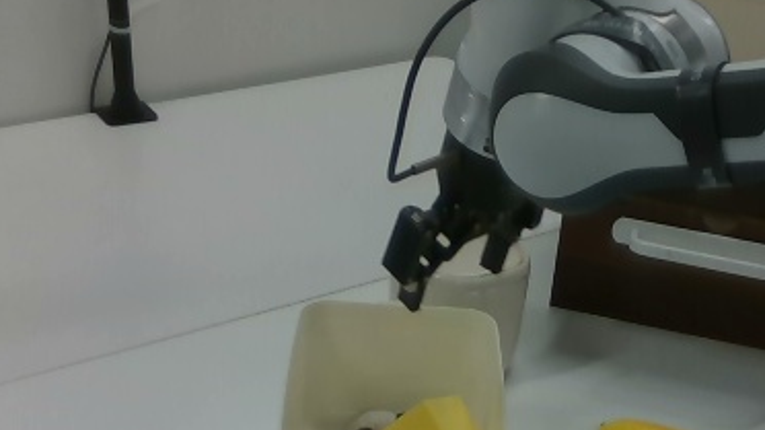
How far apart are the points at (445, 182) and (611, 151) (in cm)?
23.8
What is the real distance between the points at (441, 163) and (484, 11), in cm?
14.2
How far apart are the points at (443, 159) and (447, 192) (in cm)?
2.4
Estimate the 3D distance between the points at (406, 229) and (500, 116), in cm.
20.9
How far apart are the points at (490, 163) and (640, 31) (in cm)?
17.4
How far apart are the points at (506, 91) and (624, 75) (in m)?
0.071
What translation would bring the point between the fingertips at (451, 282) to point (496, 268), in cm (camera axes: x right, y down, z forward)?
3.8, -1.3, 1.8
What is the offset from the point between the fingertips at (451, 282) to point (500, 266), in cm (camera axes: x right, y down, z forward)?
4.1, -1.5, 1.4
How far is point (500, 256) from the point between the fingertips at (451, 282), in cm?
4.7
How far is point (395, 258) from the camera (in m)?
0.959
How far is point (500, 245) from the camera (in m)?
1.036
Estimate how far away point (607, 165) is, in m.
0.716
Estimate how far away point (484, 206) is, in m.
0.921
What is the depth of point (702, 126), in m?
0.677
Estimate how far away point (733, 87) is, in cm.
66.1
